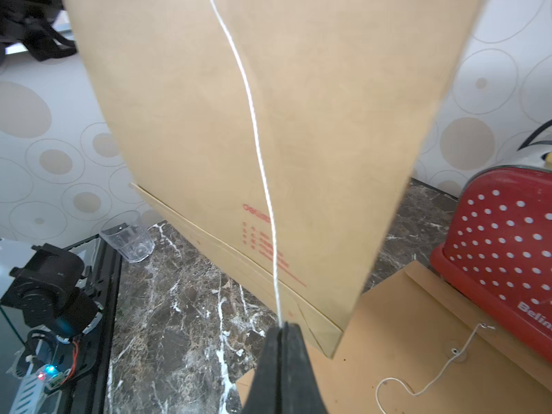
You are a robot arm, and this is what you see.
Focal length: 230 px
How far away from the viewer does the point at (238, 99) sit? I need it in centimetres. approx. 11.2 centimetres
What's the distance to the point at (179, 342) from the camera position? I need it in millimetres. approx. 376 millimetres
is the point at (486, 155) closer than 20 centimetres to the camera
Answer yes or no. no
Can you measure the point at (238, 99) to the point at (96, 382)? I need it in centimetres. approx. 45.6 centimetres
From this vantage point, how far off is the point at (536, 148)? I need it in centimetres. approx. 26.9 centimetres
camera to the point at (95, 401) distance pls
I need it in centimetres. approx. 33.6 centimetres
